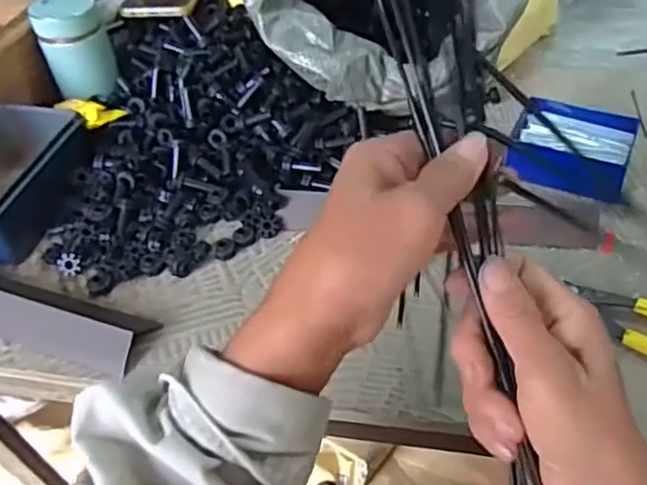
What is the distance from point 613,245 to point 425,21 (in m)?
0.364

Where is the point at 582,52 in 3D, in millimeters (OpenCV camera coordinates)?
(323, -236, 762)

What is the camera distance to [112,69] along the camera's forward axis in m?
0.767

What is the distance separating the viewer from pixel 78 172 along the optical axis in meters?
0.652

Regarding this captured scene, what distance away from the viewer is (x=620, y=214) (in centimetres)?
55.0

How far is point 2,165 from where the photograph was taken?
0.716m

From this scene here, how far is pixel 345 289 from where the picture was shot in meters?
0.248

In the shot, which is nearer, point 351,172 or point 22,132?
point 351,172

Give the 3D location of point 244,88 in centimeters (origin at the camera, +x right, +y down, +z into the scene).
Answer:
(-7.5, -15.4, 66.0)

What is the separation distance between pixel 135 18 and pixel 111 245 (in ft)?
0.961

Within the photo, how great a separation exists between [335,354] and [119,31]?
613mm

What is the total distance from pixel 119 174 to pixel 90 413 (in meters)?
0.393

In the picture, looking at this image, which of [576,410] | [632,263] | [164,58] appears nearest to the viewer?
[576,410]

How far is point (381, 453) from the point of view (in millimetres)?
1111

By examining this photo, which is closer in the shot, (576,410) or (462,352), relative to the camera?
(576,410)

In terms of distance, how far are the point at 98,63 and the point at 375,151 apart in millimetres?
573

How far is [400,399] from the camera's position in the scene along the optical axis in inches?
18.50

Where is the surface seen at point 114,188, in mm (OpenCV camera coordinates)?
(-187, -51, 629)

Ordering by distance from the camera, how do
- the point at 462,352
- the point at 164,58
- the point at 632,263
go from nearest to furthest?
the point at 462,352, the point at 632,263, the point at 164,58

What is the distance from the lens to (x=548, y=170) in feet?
1.906

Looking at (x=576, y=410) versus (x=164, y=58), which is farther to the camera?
(x=164, y=58)

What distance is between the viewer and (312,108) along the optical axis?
638 mm

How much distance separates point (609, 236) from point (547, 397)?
327mm
